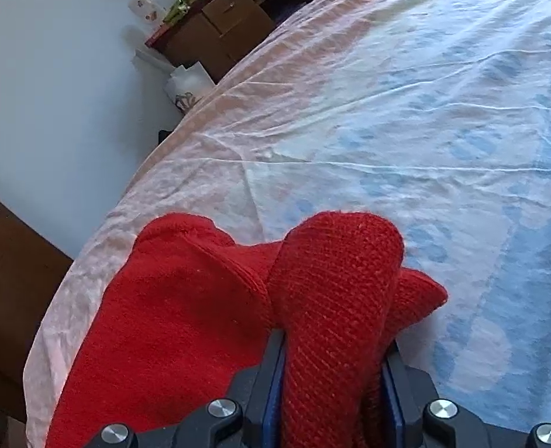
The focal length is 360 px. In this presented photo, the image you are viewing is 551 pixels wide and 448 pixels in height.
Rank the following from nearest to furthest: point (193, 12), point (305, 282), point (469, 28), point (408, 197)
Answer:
point (305, 282)
point (408, 197)
point (469, 28)
point (193, 12)

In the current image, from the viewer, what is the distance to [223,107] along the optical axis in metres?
0.406

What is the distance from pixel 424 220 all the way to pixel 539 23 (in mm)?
186

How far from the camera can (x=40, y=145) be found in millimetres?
1601

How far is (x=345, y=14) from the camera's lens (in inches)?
15.97

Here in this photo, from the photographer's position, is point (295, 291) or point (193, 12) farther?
point (193, 12)

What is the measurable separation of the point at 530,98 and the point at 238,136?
262 millimetres

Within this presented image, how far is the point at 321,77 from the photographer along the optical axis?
1.070 feet

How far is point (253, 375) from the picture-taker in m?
0.092

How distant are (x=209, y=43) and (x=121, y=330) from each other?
170.1 cm

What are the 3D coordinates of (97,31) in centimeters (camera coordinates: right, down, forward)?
(-104.8, -109.0, 165.5)

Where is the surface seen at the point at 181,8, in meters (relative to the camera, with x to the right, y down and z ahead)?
(-0.466, -0.985, 1.406)

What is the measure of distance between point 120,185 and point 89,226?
0.946 feet

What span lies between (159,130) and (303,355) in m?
2.080

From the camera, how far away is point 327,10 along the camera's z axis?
0.444 meters

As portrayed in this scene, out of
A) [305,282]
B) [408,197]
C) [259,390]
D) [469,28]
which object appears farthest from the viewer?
[469,28]

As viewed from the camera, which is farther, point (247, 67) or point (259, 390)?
point (247, 67)

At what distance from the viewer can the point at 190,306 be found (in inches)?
6.32

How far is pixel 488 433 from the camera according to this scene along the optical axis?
0.058m

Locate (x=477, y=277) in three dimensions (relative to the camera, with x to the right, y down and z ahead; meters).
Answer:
(0.075, 0.020, 0.118)

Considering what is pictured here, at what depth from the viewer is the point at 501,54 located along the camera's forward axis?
0.182 m

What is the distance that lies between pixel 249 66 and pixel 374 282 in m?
0.426
